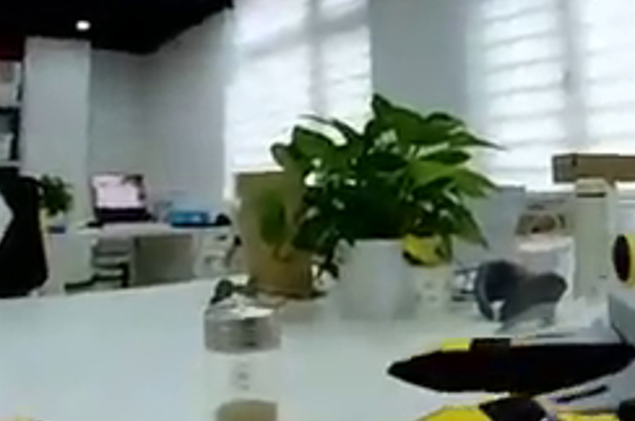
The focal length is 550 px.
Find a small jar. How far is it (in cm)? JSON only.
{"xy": [243, 328], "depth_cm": 36.3}
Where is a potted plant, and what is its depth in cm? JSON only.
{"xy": [394, 180], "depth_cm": 85.1}
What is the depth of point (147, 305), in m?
0.98
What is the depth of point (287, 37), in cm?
378.5
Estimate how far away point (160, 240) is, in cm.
324.4
